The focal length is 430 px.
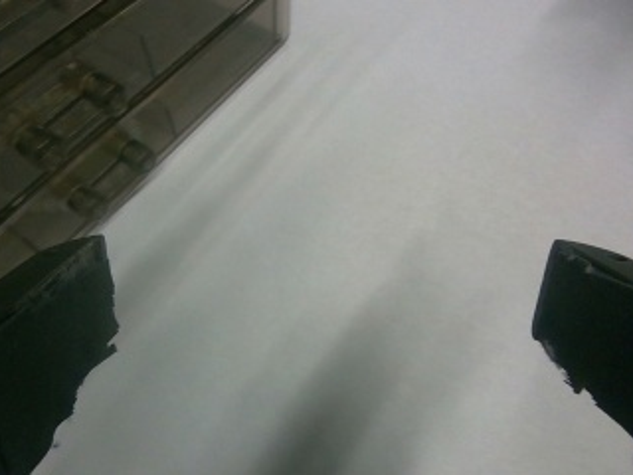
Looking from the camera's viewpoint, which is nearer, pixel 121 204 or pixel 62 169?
pixel 62 169

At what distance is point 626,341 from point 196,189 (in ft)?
0.485

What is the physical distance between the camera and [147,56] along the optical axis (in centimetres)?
14.2

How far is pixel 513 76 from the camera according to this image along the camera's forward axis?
219mm

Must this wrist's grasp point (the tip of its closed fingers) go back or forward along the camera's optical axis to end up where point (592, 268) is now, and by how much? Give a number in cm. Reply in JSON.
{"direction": "back", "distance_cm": 3.6}

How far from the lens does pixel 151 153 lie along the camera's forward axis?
17.0 cm

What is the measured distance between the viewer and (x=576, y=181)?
0.635ft

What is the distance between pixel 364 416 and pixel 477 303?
2.35 inches

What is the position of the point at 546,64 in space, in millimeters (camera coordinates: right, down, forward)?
(115, -87, 224)

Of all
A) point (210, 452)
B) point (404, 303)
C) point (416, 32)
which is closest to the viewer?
point (210, 452)

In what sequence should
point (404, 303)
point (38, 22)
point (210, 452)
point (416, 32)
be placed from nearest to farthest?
1. point (38, 22)
2. point (210, 452)
3. point (404, 303)
4. point (416, 32)

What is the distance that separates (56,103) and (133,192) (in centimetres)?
5.6

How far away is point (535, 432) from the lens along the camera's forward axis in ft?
0.481

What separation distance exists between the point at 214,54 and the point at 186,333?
0.368 ft

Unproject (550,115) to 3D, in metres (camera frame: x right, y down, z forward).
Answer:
(0.109, -0.057, 0.209)

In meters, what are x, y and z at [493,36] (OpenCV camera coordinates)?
(0.092, -0.105, 0.230)

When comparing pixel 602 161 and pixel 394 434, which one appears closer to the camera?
pixel 394 434

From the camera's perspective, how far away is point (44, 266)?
7.1 centimetres

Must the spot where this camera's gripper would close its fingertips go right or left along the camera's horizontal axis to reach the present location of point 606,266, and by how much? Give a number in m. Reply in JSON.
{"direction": "right", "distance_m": 0.049}

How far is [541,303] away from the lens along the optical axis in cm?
9.0

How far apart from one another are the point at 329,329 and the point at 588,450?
0.301 feet

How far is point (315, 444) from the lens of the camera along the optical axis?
13.9 cm

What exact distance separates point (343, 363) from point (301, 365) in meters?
0.014

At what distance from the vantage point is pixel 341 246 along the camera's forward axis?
0.558 feet

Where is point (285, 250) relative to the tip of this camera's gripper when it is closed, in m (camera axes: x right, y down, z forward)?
(-0.013, -0.003, 0.053)

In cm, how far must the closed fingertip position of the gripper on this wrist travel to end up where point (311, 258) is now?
5.3

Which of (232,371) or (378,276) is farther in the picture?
(378,276)
